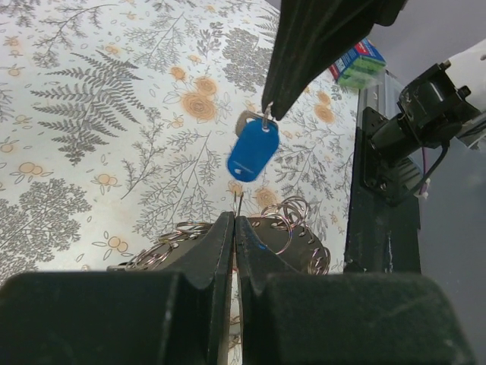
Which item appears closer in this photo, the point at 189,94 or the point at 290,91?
the point at 290,91

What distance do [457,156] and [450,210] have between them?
0.19 m

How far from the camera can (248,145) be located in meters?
0.16

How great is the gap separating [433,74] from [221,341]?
45.0 cm

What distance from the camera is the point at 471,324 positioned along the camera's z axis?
1.270ft

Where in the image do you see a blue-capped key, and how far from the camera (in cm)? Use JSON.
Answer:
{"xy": [252, 150], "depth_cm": 16.4}

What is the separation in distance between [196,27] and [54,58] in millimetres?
218

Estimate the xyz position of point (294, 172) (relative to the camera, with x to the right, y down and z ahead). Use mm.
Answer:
(73, -17, 383)

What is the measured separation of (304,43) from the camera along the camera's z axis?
0.13m

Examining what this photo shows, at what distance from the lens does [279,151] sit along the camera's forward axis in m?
0.39

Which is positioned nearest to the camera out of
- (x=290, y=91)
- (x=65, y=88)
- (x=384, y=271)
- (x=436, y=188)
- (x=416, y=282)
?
(x=416, y=282)

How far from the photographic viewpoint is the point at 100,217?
0.25 metres

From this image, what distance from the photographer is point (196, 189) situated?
1.007ft

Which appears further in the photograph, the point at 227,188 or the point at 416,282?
the point at 227,188

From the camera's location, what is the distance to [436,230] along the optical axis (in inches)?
17.98

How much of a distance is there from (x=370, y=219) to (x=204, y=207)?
0.784 ft

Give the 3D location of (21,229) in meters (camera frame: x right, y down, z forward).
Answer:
(-0.164, 0.033, 0.223)

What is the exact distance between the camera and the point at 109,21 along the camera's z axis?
375 mm
